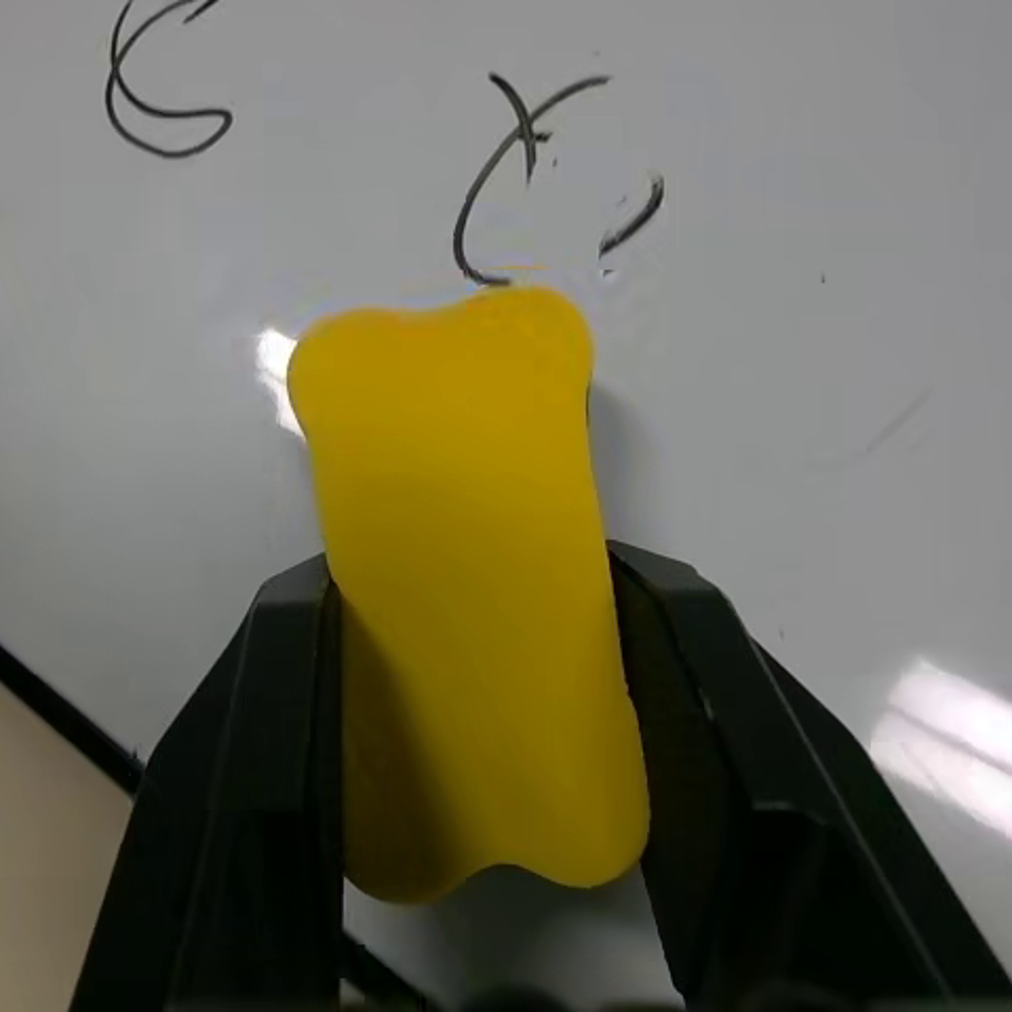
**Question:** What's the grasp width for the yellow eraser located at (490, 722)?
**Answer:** ~2.8 cm.

